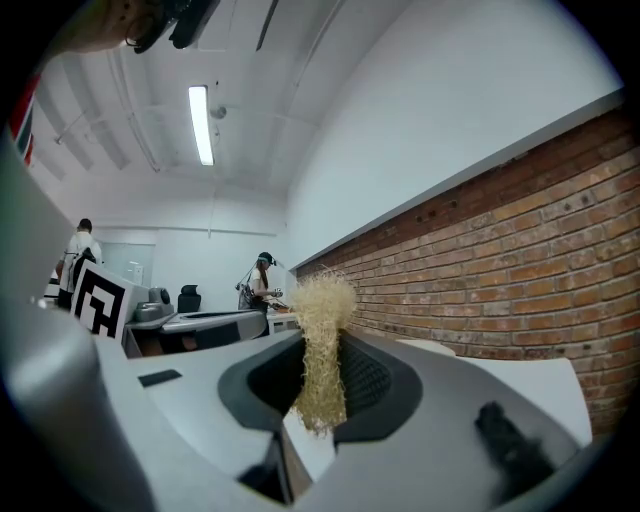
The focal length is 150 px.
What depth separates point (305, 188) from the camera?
6.587 feet

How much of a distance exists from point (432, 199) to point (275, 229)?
271.4 cm

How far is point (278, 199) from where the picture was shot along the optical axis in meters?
3.056

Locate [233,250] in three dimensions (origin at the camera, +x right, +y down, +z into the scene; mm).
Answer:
(-1588, -100, 2460)

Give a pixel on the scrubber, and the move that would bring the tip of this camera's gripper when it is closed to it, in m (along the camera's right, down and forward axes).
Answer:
(323, 349), offset (0.007, 0.010, -0.013)

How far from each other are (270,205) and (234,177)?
0.933m

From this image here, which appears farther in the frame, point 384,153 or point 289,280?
point 289,280

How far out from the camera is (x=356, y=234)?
1.067 m

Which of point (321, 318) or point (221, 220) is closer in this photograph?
point (321, 318)

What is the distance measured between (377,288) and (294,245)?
1646 mm

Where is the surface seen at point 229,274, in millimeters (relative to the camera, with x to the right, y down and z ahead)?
(-1597, 315, 2340)

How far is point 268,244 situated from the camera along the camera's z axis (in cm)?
277.6

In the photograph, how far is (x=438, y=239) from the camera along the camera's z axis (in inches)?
24.24

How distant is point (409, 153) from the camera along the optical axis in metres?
0.599

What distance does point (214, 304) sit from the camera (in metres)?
2.105

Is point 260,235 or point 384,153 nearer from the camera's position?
point 384,153

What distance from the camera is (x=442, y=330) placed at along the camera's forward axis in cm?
55.5

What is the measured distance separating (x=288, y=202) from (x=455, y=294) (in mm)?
2970
